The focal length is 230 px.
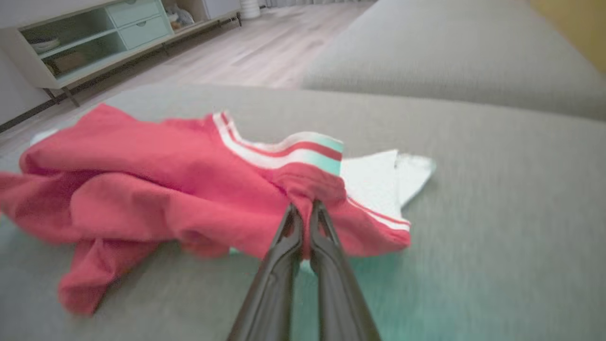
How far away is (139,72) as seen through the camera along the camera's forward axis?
75.36 inches

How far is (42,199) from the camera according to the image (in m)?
0.156

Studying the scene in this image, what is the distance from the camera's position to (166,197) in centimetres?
12.4

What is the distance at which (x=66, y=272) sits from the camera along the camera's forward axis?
0.169 meters

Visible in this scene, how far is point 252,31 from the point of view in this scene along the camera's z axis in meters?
2.382

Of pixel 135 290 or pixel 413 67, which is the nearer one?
pixel 135 290

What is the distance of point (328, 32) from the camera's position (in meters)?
1.993

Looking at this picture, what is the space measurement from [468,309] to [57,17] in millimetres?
2402

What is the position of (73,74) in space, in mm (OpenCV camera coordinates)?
(-1570, -790, 1512)

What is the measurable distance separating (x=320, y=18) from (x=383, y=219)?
2.891m

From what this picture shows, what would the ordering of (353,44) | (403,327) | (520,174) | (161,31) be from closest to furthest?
1. (403,327)
2. (520,174)
3. (353,44)
4. (161,31)

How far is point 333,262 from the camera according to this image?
0.074 meters

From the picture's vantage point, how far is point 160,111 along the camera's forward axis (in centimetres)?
34.5

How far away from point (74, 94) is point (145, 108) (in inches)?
86.27

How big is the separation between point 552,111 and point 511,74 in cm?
8.6

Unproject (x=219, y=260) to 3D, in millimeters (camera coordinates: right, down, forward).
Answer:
(-56, 47, 155)

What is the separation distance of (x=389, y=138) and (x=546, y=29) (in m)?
0.635

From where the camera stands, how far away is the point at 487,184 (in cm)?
16.9

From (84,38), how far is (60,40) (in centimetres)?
20.3

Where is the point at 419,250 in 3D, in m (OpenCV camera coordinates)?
(0.070, 0.037, 0.140)

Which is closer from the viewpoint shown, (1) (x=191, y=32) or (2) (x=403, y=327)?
(2) (x=403, y=327)

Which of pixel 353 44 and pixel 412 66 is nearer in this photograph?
pixel 412 66

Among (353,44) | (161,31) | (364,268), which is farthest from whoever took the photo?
(161,31)
